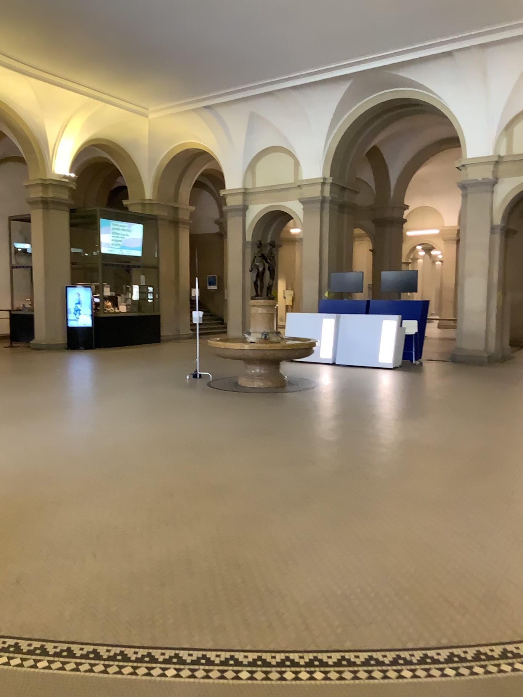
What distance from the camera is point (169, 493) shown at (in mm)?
4527

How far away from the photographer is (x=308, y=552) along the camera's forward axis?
3533 millimetres

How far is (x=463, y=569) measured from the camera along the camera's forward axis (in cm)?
334

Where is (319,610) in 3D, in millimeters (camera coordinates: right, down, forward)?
(292, 1349, 2898)

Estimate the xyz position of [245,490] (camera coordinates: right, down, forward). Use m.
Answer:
(-0.12, 1.19, 4.62)

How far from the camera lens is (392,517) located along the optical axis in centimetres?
409

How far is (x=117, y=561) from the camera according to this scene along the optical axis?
11.2ft

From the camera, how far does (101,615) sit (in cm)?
284

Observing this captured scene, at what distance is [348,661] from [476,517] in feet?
6.48

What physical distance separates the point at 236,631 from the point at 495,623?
124cm

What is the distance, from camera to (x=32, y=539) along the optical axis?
12.1 feet

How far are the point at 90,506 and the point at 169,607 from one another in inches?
60.4

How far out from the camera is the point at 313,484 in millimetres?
4750

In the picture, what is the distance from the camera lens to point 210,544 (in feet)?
11.9

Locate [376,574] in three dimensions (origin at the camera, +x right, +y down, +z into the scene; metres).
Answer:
(0.65, 1.32, 3.27)
